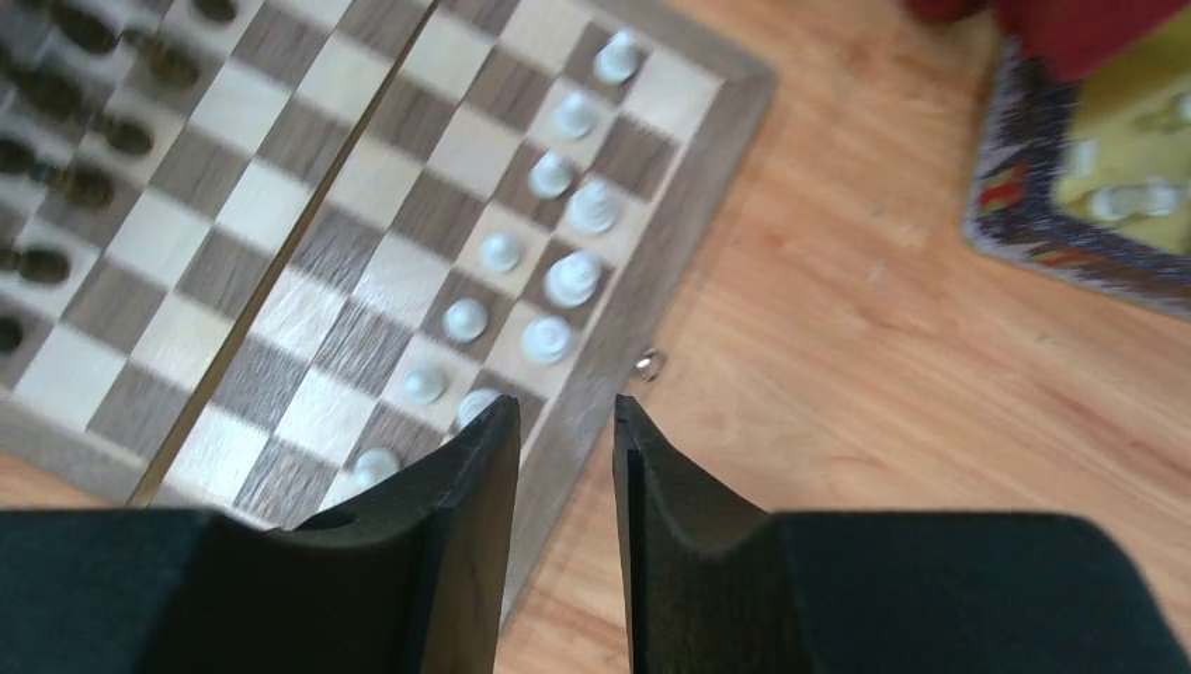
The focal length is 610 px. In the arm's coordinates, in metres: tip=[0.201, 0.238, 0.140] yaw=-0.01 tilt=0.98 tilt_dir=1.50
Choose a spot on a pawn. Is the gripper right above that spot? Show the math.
Pawn: at (618, 59)
Spot straight below the gripper: (555, 407)
Gap right in the image: about 0.026 m
Gap up in the image: about 0.145 m
Image right, in the arm's axes = (cos(yaw), sin(yaw)) = (cos(-0.01), sin(-0.01)) = (1.000, -0.010)
Image up, in the arm's axes = (-sin(yaw), cos(yaw)) = (0.010, 1.000)
Move = gap right * image right + gap up * image up = 0.026 * (1.000, -0.010) + 0.145 * (0.010, 1.000) = (0.027, 0.145) m
Goal = tip + move = (0.201, 0.238) + (0.027, 0.145) = (0.228, 0.383) m
Length of the move = sqrt(0.027^2 + 0.145^2) = 0.147 m
Lined up (within 0.02 m)? 0.147 >= 0.02, so no
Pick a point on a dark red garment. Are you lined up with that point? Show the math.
Dark red garment: at (1073, 31)
Spot straight below the gripper: (555, 407)
Gap right in the image: about 0.192 m
Gap up in the image: about 0.140 m
Image right, in the arm's axes = (cos(yaw), sin(yaw)) = (cos(-0.01), sin(-0.01)) = (1.000, -0.010)
Image up, in the arm's axes = (-sin(yaw), cos(yaw)) = (0.010, 1.000)
Move = gap right * image right + gap up * image up = 0.192 * (1.000, -0.010) + 0.140 * (0.010, 1.000) = (0.193, 0.138) m
Goal = tip + move = (0.201, 0.238) + (0.193, 0.138) = (0.394, 0.376) m
Length of the move = sqrt(0.193^2 + 0.138^2) = 0.237 m
Lined up (within 0.02 m)? 0.237 >= 0.02, so no
